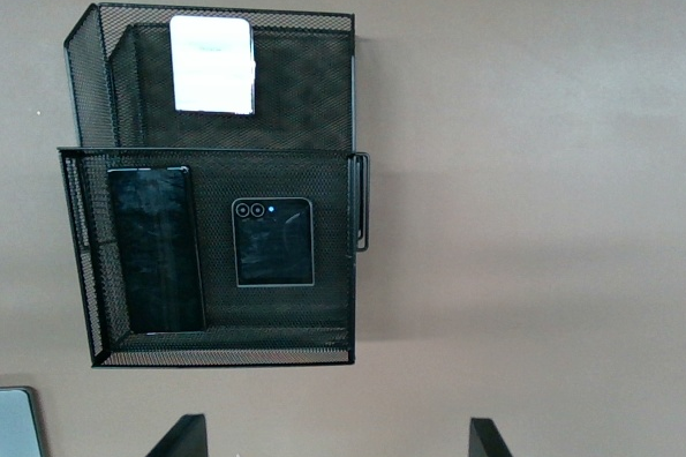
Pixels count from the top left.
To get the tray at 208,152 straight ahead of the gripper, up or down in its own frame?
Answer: up
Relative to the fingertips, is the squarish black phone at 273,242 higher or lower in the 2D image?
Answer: higher
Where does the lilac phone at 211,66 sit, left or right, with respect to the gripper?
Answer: left
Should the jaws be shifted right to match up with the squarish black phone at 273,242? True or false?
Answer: false
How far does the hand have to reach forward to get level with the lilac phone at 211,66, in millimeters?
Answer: 287 millimeters
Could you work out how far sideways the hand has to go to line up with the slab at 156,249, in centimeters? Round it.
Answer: 18 centimeters left
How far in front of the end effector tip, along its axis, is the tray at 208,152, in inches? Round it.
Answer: 10 inches
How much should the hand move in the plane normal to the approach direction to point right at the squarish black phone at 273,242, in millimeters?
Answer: 76 millimeters left, then 52 millimeters up
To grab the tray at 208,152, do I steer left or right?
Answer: left
